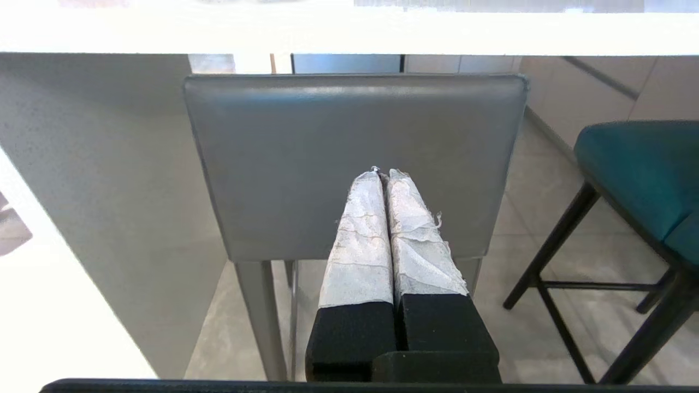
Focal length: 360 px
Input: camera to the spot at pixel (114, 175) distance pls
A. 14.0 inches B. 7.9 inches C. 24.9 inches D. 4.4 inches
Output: C. 24.9 inches
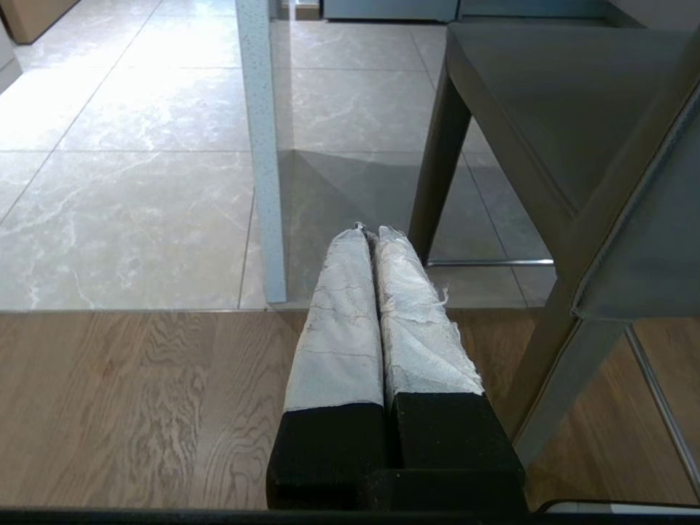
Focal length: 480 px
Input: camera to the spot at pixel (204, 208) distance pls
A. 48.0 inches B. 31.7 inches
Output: A. 48.0 inches
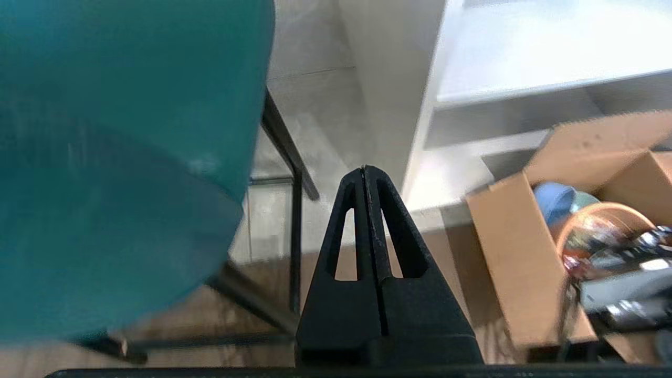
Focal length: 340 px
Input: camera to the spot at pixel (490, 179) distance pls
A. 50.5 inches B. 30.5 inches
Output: B. 30.5 inches
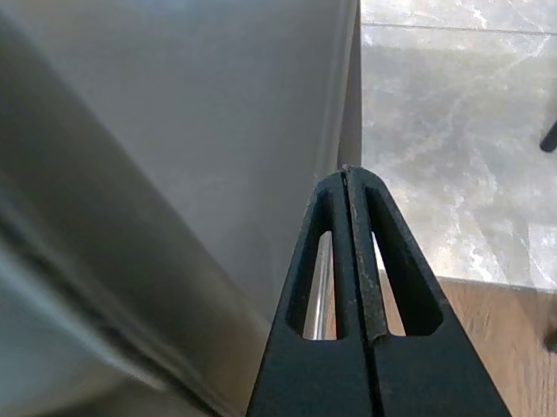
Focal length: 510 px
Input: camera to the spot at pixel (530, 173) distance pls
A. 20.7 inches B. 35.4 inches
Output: B. 35.4 inches
